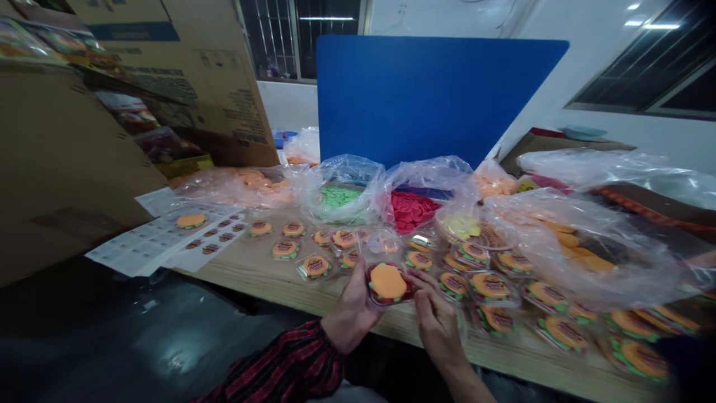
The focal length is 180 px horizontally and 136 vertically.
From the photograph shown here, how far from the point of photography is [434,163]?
17.31 inches

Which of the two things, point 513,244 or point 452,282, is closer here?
point 452,282

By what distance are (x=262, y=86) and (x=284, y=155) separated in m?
1.927

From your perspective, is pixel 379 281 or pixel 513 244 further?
pixel 513 244

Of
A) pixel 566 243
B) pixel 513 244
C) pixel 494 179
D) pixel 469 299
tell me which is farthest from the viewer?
pixel 494 179

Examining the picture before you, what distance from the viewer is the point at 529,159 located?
74.3 cm

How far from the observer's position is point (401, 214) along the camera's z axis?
57.2cm

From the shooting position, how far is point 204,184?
557 millimetres

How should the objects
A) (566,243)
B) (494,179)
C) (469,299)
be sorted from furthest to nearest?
(494,179)
(566,243)
(469,299)

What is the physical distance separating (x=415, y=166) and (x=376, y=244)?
28.5 centimetres

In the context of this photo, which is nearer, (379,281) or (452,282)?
(379,281)

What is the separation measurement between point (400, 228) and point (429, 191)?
0.253 metres

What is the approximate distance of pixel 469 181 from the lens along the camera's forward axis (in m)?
0.487

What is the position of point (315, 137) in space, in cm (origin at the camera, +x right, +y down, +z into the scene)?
(-15.4, -37.1, 77.6)

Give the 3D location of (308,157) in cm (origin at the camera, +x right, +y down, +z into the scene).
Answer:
(-19.9, -27.7, 84.5)

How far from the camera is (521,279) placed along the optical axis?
1.356 ft

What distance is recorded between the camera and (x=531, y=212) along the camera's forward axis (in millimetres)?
606

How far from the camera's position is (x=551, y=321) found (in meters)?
0.350

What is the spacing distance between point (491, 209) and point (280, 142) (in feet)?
3.304

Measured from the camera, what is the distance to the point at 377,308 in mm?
253

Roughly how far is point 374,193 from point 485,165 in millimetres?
650

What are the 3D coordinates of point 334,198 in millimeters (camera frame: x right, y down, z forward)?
(-60, -13, 682)

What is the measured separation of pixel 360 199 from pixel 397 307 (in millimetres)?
345
